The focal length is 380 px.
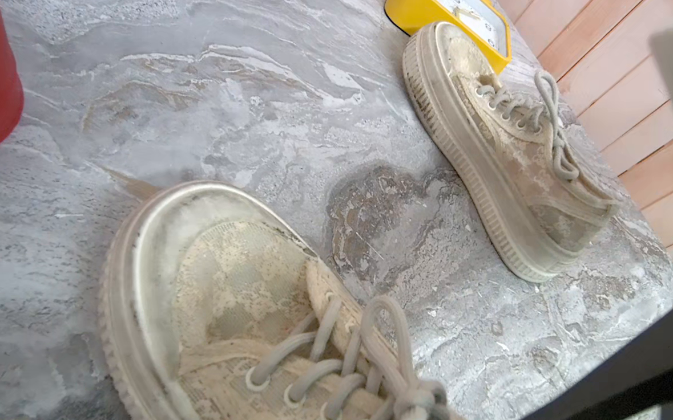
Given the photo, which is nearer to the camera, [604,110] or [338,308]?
[338,308]

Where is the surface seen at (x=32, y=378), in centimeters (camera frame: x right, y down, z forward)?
(-11.6, 6.2, 16.4)

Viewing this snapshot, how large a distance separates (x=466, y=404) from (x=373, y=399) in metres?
0.135

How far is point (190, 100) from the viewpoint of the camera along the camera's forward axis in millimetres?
262

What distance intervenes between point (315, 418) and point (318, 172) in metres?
0.170

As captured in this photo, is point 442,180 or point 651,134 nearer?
point 442,180

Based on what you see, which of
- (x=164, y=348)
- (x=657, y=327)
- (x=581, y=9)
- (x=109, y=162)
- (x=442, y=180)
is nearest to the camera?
(x=657, y=327)

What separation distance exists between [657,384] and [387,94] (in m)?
0.308

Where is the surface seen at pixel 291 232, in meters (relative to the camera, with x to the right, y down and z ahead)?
(-0.019, 0.011, 0.185)

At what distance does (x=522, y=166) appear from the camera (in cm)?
29.1

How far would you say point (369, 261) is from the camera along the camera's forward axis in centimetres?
25.6

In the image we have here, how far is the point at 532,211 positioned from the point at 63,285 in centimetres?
29.2

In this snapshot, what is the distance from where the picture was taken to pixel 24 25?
9.55 inches

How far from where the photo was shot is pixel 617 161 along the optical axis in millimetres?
581

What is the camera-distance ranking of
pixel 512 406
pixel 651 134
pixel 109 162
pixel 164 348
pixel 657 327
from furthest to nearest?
1. pixel 651 134
2. pixel 512 406
3. pixel 109 162
4. pixel 164 348
5. pixel 657 327

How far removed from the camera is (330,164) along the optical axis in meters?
0.284

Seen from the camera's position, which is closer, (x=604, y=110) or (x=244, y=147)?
(x=244, y=147)

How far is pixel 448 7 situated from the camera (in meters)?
0.406

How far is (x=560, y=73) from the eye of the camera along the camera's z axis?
619 mm

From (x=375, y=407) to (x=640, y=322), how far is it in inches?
15.73

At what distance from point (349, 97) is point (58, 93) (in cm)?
18.3

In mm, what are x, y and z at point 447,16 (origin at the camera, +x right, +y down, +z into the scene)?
(115, -181, 397)

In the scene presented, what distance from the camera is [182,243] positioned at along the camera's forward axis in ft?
0.524
